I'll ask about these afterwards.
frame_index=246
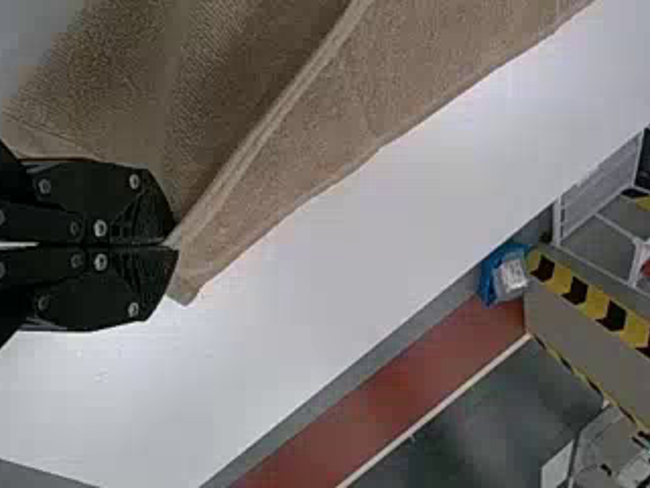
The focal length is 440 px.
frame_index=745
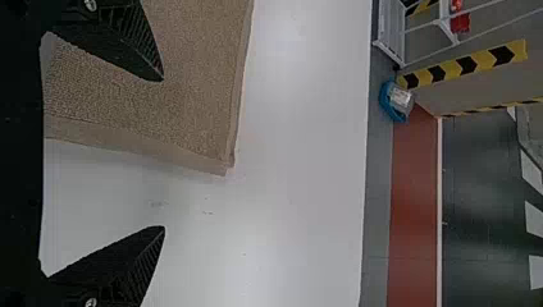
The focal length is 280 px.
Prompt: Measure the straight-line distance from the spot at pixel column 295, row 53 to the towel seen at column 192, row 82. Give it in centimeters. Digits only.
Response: 17.0

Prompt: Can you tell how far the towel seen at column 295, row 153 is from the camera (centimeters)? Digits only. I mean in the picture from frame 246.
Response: 30.3

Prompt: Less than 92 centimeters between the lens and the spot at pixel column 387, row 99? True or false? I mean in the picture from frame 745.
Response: false

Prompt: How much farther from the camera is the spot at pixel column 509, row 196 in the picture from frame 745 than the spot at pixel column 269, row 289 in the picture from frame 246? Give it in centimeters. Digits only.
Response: 389.9

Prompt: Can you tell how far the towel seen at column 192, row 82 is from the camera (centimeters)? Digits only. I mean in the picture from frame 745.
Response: 27.2

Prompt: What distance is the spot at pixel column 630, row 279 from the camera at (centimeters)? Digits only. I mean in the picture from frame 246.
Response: 190.1

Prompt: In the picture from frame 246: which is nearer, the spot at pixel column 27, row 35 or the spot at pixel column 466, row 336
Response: spot at pixel column 27, row 35

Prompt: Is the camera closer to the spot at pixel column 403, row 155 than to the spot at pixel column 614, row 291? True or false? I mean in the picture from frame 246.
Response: true

